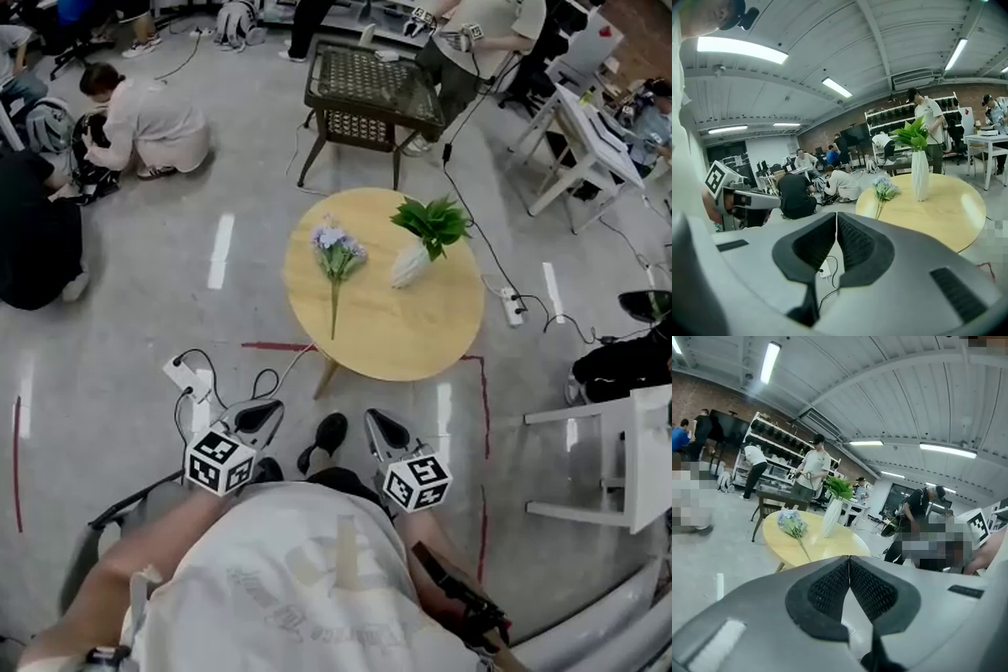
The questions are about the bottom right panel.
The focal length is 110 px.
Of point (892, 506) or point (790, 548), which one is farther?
point (892, 506)

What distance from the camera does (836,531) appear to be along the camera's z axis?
2.422 feet

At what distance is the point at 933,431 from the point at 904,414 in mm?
720

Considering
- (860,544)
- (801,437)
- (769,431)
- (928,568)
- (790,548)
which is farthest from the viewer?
(801,437)

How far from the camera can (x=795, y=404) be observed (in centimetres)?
252.8

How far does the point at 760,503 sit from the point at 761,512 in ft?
0.38

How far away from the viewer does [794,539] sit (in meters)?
0.45

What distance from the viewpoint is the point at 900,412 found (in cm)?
167.4

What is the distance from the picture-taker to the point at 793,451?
2.96m

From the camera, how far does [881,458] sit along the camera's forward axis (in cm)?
439.1

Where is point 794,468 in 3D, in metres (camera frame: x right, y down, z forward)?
(-1.370, -1.071, 3.128)

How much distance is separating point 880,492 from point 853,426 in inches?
129.53

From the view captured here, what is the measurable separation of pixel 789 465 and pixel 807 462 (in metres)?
1.57

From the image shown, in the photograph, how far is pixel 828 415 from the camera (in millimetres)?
2833

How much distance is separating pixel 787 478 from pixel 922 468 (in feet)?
15.49

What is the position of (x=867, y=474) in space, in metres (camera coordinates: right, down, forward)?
(1.554, -1.650, 5.973)

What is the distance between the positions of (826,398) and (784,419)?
5.217 feet

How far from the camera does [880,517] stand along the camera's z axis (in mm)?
5070

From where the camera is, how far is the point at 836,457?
4.48 meters

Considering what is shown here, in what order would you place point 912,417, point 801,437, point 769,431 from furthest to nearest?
point 801,437 → point 769,431 → point 912,417

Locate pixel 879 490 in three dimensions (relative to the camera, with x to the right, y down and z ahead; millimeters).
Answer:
(1933, -646, 5198)

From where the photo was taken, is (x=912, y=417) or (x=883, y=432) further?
(x=883, y=432)

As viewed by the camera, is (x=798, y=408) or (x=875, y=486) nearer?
(x=798, y=408)
